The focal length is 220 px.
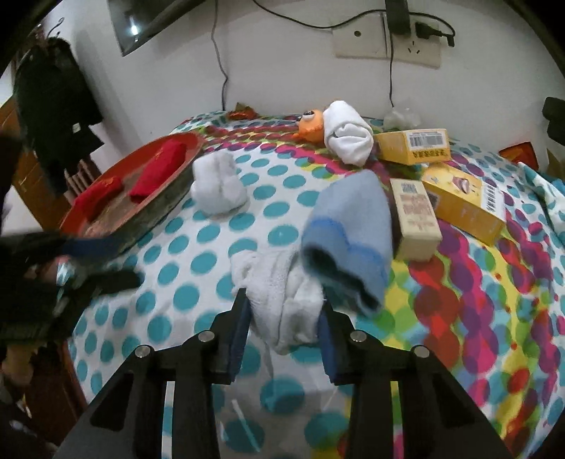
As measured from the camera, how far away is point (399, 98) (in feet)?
0.835

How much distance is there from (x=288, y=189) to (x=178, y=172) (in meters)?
0.125

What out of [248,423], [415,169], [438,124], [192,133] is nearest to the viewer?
[248,423]

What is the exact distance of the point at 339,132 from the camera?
202 mm

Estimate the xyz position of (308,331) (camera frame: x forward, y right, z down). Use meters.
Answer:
(0.103, 0.013, 0.046)

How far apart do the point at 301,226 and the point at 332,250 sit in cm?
8.3

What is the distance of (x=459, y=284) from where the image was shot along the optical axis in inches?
4.38

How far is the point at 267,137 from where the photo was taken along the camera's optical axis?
0.316 m

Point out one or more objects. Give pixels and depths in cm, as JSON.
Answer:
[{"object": "crumpled white sock", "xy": [283, 300], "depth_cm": 10.2}, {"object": "small beige box", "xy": [417, 219], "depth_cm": 12.1}, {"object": "light blue sock", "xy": [350, 230], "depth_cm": 11.0}]

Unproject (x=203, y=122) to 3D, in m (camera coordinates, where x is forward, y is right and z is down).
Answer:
(0.402, -0.170, -0.255)

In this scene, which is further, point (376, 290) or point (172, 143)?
point (172, 143)

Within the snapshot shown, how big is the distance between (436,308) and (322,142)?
24.2cm

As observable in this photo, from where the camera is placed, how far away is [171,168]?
247 mm

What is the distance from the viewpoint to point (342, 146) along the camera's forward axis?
204 millimetres

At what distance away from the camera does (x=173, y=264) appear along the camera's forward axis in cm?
17.6

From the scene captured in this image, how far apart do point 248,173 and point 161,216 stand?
114 mm

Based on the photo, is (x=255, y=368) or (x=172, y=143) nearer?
(x=255, y=368)

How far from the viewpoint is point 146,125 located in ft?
2.112
